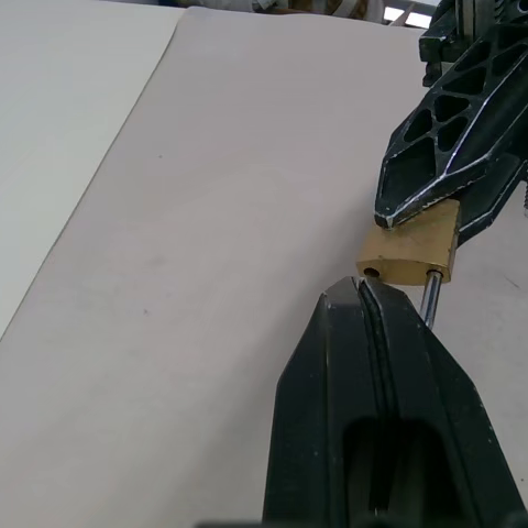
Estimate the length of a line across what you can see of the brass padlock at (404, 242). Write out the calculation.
Real size ≈ 2.3 cm
Edge pixels: (364, 242), (455, 242)
Apparent size = 455 - 364 = 91 px
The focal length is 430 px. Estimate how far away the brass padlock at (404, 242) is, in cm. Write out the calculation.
Distance from the camera = focal length · real size / apparent size = 430 · 2.3 / 91 = 10.9 cm
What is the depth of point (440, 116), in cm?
11.6
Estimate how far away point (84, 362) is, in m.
0.23
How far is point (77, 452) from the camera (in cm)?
20.1
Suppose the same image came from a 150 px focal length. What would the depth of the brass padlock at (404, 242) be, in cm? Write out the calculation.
Distance from the camera = focal length · real size / apparent size = 150 · 2.3 / 91 = 3.8 cm
